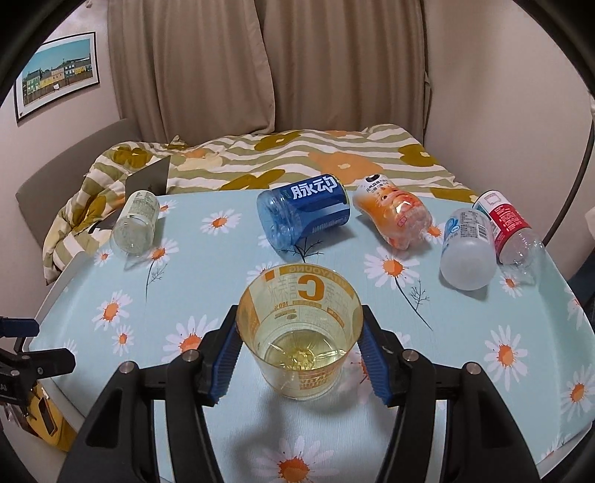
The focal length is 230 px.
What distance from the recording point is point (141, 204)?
26.5 centimetres

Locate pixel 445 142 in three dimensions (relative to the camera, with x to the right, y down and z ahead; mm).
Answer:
(807, -609, 951)

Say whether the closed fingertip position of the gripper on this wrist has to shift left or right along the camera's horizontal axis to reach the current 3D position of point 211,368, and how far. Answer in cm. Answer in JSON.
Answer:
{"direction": "left", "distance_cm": 3.3}

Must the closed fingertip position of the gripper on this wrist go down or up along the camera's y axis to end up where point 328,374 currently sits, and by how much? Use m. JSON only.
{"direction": "down", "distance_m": 0.027}

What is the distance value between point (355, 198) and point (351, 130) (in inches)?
53.76

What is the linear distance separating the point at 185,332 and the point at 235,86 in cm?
148.2

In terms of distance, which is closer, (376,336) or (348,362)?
(376,336)

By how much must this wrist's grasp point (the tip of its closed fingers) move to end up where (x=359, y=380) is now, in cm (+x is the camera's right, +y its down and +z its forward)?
(4.4, 5.7, 1.6)

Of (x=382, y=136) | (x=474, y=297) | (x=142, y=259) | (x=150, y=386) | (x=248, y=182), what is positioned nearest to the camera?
(x=150, y=386)

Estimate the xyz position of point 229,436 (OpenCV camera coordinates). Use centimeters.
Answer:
(-4.8, 12.9, 11.7)

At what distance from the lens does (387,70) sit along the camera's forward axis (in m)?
1.031

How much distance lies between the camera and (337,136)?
114.0cm

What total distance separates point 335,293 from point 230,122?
155.2 cm

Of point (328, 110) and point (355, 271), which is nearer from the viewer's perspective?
point (355, 271)

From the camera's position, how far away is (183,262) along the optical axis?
25.1 centimetres

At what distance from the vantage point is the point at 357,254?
24.0cm

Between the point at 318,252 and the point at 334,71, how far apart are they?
1.408 m

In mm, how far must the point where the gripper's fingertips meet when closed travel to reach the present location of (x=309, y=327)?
25

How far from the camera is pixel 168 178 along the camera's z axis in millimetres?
906

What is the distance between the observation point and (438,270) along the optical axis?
0.213m

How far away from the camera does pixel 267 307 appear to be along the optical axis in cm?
13.1

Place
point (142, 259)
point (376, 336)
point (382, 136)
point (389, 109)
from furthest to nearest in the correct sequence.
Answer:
1. point (389, 109)
2. point (382, 136)
3. point (142, 259)
4. point (376, 336)

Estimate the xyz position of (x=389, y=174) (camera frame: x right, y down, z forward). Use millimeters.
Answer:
(339, -294, 766)

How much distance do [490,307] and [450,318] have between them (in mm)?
59

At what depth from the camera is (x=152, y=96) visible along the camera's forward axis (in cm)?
110.4

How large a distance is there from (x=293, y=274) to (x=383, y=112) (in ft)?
5.258
